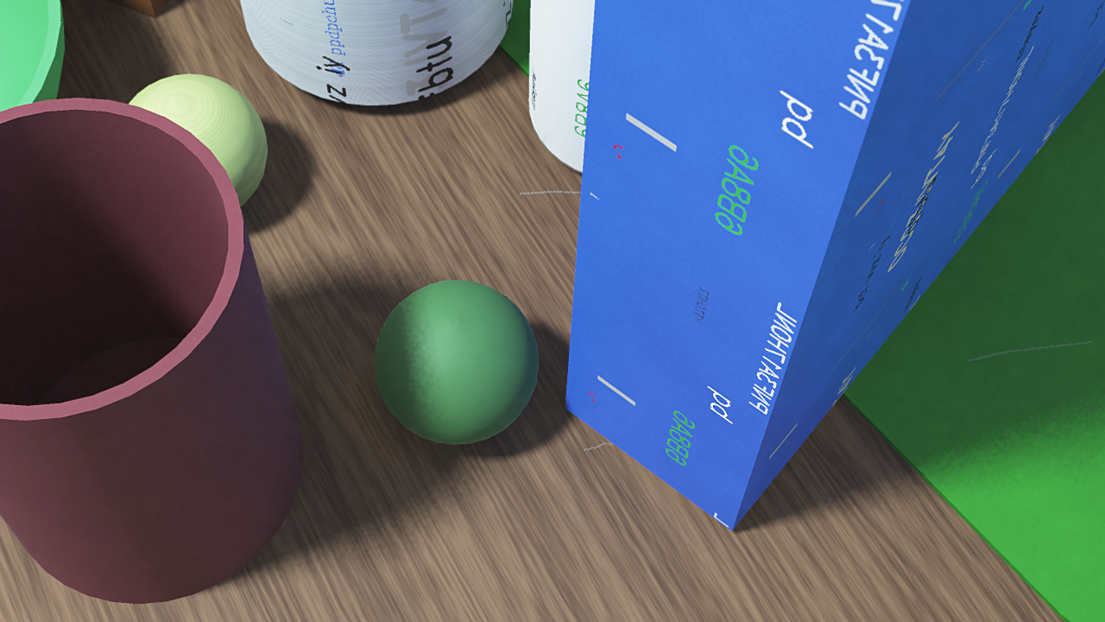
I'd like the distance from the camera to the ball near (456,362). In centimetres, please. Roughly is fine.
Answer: 37 centimeters
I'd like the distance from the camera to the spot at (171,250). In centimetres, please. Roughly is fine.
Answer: 37 centimeters
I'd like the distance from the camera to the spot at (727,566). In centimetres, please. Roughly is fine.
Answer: 38 centimeters
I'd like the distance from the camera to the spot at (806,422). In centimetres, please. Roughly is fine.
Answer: 38 centimeters
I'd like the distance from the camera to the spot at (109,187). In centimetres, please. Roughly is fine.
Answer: 35 centimeters
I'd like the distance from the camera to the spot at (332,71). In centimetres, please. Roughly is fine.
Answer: 43 centimeters
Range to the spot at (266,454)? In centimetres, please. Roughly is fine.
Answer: 35 centimeters
